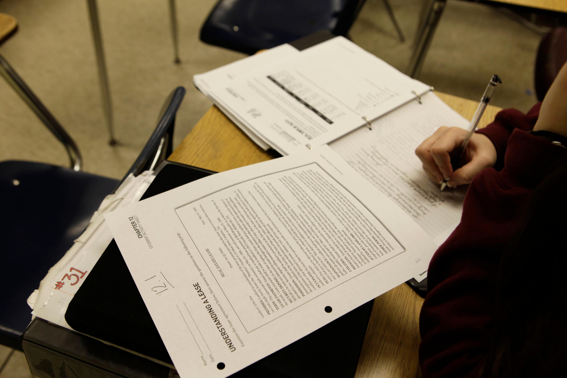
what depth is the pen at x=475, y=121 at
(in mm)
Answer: around 489 mm
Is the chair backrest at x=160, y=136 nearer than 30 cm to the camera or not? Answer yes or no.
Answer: no
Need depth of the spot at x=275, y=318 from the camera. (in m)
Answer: around 0.373 m
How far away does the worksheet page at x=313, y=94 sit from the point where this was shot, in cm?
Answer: around 60.9 cm
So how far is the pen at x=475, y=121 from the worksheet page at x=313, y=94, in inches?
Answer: around 8.0 in
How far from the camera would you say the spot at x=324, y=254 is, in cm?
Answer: around 40.7 cm
